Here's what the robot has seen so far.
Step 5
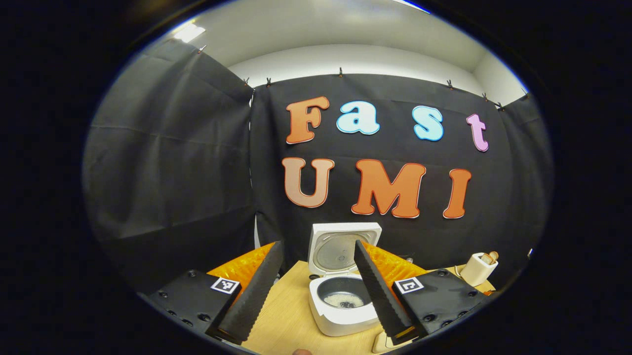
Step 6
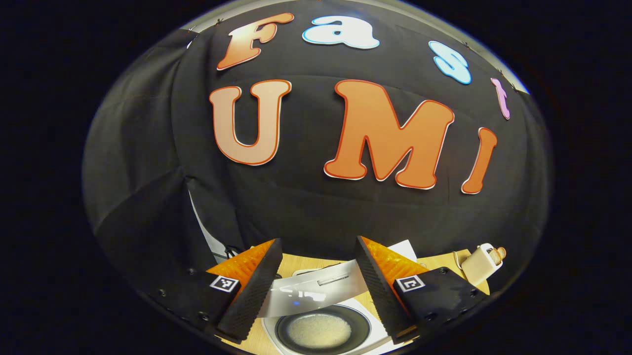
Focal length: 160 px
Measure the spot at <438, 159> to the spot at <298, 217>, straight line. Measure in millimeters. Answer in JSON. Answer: {"result_mm": 535}
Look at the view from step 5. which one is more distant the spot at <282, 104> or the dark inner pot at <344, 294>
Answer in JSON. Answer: {"result": "spot at <282, 104>"}
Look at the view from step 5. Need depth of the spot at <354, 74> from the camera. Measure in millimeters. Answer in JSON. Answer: {"result_mm": 795}
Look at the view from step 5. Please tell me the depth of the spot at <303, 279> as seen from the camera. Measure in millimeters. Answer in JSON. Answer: {"result_mm": 644}
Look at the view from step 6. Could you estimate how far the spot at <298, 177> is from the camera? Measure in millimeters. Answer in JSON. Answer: {"result_mm": 484}
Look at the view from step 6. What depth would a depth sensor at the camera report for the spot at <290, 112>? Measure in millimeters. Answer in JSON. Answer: {"result_mm": 403}
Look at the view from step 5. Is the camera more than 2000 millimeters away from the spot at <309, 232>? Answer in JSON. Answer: {"result": false}
